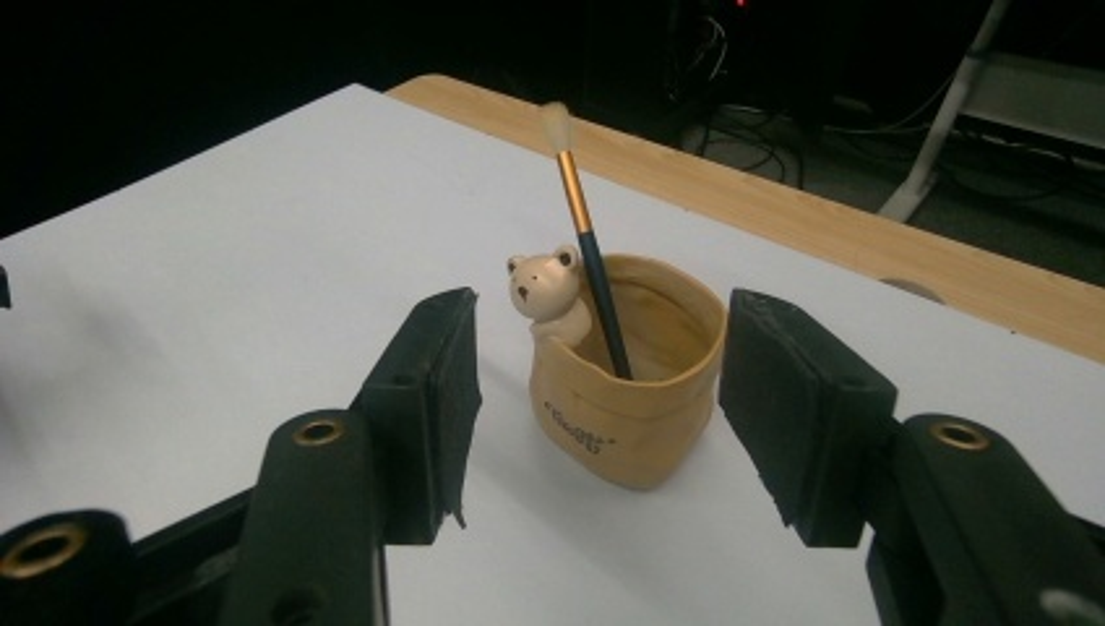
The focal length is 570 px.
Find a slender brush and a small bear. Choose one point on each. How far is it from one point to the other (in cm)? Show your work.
Slender brush: pixel (577, 204), depth ≈ 23.8 cm
Small bear: pixel (545, 301), depth ≈ 21.1 cm
Difference across the image ≈ 4.3 cm
Depth difference = 23.8 - 21.1 = 2.7 cm
Total distance = √(difference across the image² + depth difference²) = √(4.3² + 2.7²) = 5.1 cm
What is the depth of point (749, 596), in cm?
22.0
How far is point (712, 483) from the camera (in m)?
0.255
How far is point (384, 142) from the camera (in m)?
0.506
